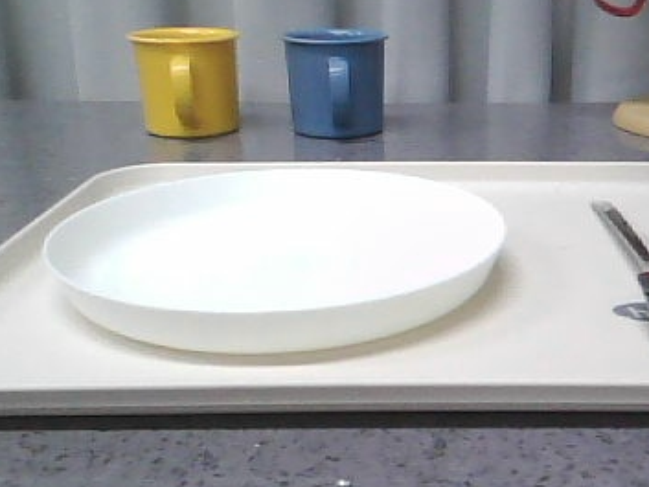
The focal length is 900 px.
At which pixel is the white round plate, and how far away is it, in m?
(159, 247), 0.413 m
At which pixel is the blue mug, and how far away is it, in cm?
(337, 76), 60.0 cm
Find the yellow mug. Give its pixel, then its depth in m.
(188, 76), 0.606 m
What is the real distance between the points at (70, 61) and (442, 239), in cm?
56.5
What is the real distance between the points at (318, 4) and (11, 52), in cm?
29.2
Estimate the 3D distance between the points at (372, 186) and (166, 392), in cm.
21.5
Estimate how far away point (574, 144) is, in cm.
81.1
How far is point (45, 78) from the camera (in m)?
0.834
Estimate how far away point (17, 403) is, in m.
0.265
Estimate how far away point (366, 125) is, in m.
0.639
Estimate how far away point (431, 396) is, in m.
0.264
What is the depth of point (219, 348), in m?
0.298
